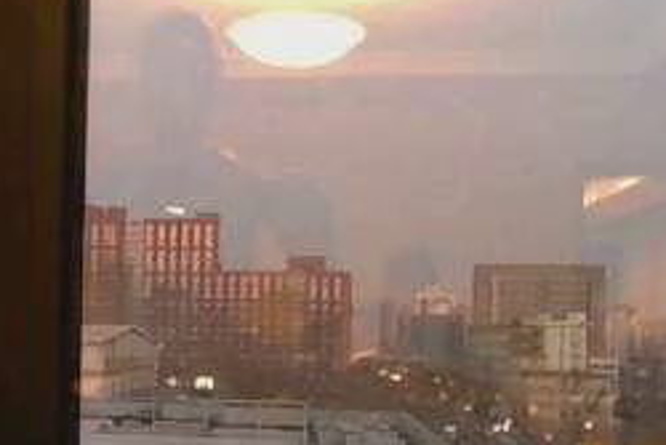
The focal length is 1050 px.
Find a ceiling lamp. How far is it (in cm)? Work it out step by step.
Location: (283, 38)
Edges: (230, 39), (363, 39)
Span in pixels = 363 − 230 = 133 px
Physical span ≈ 7.1 cm
Depth = focal length × physical span ÷ span in pixels = 1050 × 7.1 ÷ 133 = 56.1 cm
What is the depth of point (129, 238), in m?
0.565
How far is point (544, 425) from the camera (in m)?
0.568
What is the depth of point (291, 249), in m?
0.565
